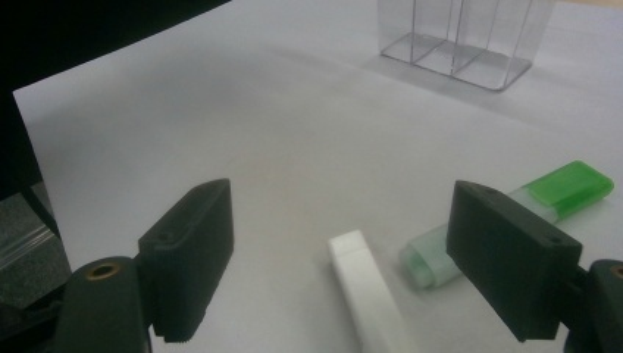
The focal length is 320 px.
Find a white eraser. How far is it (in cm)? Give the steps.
Location: (363, 287)
Opposite edges: (348, 306), (389, 289)
Apparent span = sqrt((389 - 348)**2 + (306 - 289)**2) = 44 px
Real span ~ 2.0 cm
Depth = focal length * real span / apparent span = 320 * 2.0 / 44 = 14.5 cm
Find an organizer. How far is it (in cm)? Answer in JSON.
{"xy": [463, 37], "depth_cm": 24.7}
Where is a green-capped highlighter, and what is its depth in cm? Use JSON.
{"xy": [566, 184], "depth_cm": 17.1}
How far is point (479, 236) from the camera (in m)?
0.085
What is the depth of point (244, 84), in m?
0.328
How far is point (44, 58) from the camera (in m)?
0.897
